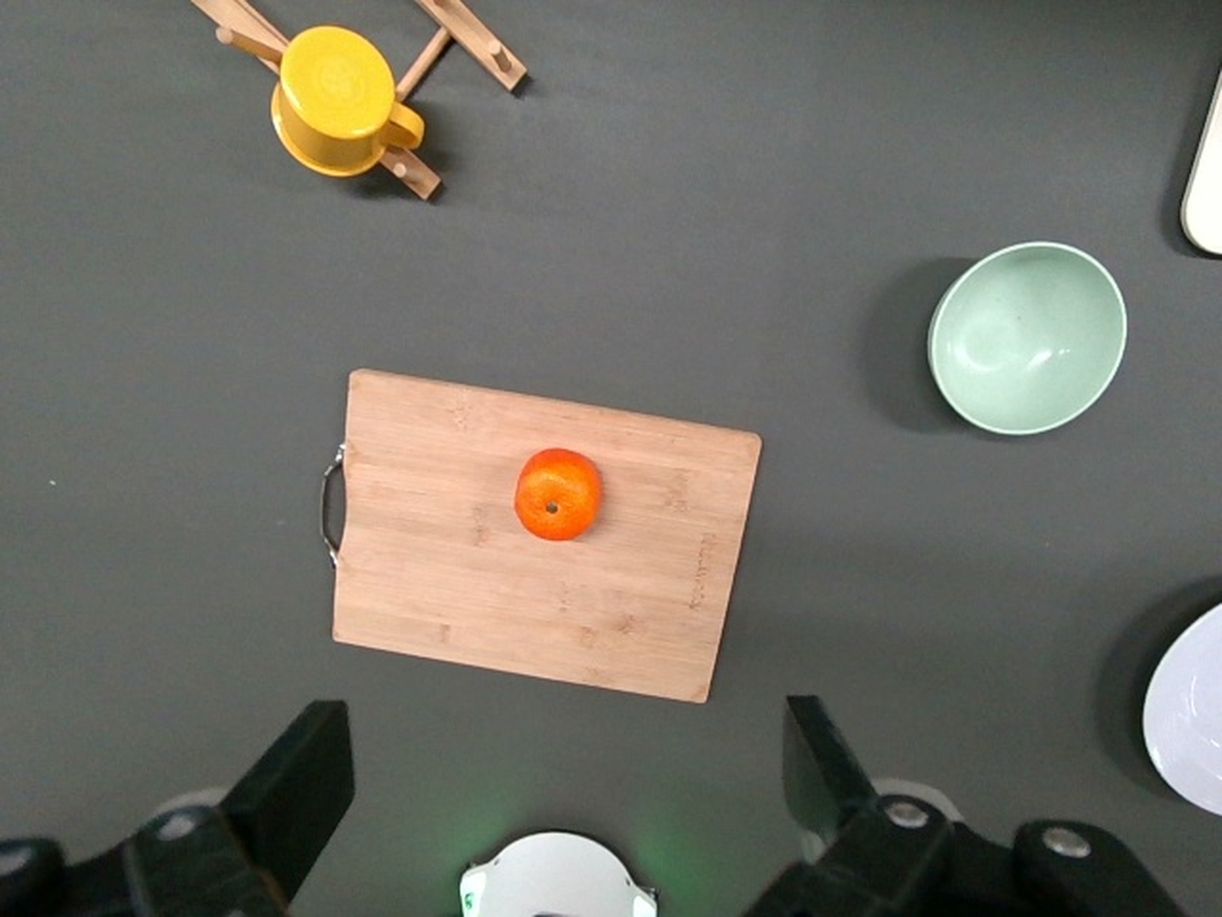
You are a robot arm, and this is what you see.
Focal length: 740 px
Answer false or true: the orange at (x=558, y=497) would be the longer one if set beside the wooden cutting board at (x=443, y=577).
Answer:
false
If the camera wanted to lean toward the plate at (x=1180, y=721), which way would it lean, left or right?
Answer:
right
